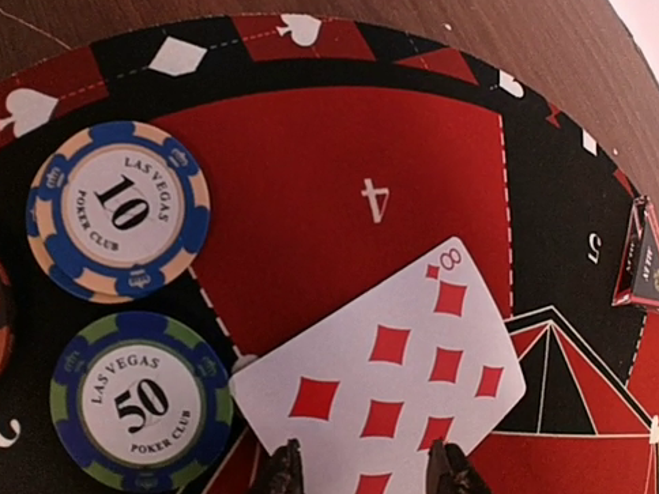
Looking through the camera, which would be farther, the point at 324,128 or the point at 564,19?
the point at 564,19

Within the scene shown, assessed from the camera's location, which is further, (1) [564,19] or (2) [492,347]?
(1) [564,19]

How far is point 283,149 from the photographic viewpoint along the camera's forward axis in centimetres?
12.2

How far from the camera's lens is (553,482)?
0.145 m

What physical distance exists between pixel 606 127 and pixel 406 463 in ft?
0.671

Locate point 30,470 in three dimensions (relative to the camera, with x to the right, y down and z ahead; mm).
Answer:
(-66, 50, 79)

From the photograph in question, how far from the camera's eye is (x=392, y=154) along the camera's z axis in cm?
13.9

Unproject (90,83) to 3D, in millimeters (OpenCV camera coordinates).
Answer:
(-61, -40, 101)

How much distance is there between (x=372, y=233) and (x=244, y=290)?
4.1 centimetres

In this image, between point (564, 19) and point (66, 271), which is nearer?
point (66, 271)

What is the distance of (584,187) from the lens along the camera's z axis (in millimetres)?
185

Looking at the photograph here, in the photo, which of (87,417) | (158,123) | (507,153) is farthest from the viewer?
(507,153)

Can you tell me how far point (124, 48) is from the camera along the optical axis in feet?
0.348

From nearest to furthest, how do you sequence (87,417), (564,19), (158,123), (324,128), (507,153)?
(87,417) → (158,123) → (324,128) → (507,153) → (564,19)

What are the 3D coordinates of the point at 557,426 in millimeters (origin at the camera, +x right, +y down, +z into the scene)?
(84, 69, 150)

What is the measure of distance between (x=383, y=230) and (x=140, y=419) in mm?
82

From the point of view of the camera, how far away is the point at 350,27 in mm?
141

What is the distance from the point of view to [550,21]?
0.698 ft

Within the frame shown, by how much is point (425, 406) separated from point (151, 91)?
11.4cm

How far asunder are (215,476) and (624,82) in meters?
0.306

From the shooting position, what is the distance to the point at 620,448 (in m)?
0.167

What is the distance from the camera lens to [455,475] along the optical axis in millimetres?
76

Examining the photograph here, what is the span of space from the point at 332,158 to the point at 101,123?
0.064 metres
